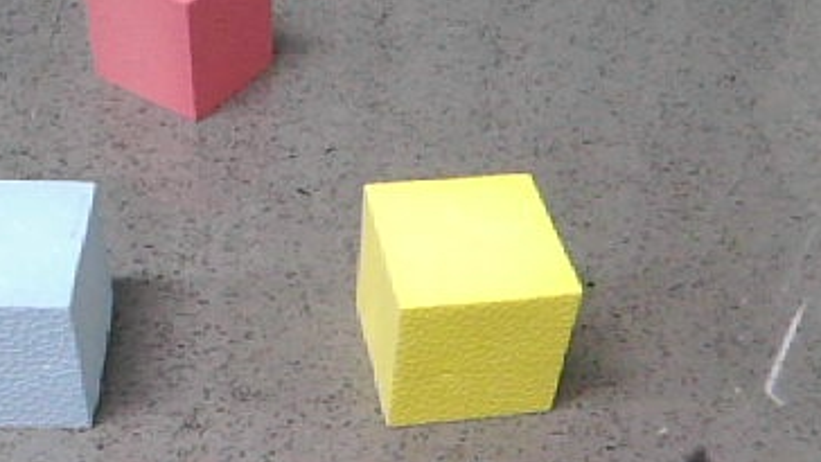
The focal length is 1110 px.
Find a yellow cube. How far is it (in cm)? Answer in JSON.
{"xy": [470, 287], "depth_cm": 34.9}
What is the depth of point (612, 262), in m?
0.447
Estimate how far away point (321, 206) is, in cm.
46.6
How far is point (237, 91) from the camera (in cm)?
52.2
